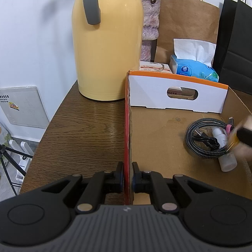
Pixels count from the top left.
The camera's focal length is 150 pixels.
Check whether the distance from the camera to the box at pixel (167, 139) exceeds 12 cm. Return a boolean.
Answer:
true
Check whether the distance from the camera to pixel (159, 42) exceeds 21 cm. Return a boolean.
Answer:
true
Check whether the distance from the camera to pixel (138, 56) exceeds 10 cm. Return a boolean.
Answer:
true
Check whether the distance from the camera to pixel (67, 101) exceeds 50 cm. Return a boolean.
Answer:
false
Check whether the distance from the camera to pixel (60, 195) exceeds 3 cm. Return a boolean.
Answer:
true
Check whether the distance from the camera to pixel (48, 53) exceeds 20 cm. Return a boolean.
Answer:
true
